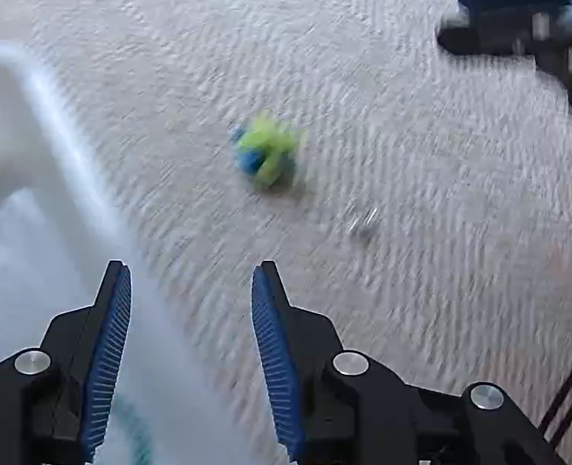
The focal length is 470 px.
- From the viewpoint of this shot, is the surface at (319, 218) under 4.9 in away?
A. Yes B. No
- B. No
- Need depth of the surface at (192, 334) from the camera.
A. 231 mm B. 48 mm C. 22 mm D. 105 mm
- A. 231 mm
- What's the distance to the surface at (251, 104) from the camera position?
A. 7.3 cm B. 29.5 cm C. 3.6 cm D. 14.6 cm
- B. 29.5 cm
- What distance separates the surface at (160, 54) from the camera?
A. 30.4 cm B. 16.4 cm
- A. 30.4 cm
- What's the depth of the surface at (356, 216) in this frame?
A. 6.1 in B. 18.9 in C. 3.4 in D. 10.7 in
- D. 10.7 in
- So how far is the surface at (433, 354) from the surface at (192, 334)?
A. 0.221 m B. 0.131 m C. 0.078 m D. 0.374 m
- B. 0.131 m
